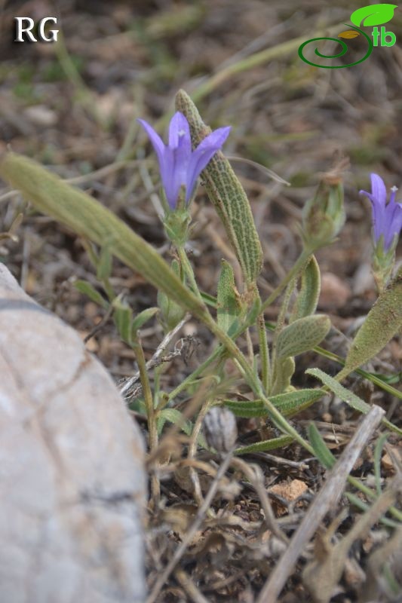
I'd like to know the distance between pixel 3,350 and the dead twig located at 154,358. (Unit: meters) Answer in JSON. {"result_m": 0.041}
Estimate the camera's range to the dead twig located at 154,358. (Unit: meters) Answer in JSON. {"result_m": 0.224}
please estimate depth for the green stem located at 149,414
(Unit: meters) Answer in JSON. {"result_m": 0.211}
Does the violet bell-shaped flower located at 182,156 sit beyond the 0.5 m mark from the camera? Answer in JSON. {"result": false}
Camera distance of the narrow green leaf located at 227,197 (meters)? Answer in JSON. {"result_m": 0.220}
From where the camera stands, is pixel 59,456 or the flower petal located at 204,156 closer? Answer in JSON. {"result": "pixel 59,456"}
